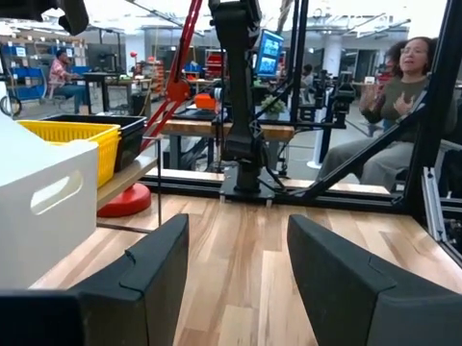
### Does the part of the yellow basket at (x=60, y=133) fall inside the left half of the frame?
yes

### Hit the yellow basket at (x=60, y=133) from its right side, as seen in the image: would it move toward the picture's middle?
no

